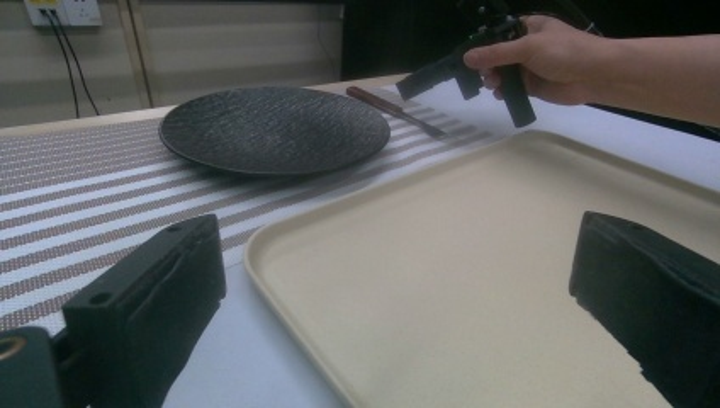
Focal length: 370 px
Tell me how far into the scene pixel column 29, row 72 sits, measured from the camera. (in m) Round it. Use a full sentence.
=> In camera coordinates, pixel column 29, row 72 has a depth of 1.08 m.
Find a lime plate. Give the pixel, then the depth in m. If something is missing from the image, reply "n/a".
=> n/a
Locate the plate with one point. If something is missing from the image, reply "n/a".
=> column 274, row 130
From this vantage point, how far off is pixel column 671, row 366, in m? Round it. Use a full sentence.
=> The distance between the camera and pixel column 671, row 366 comes out to 0.07 m.
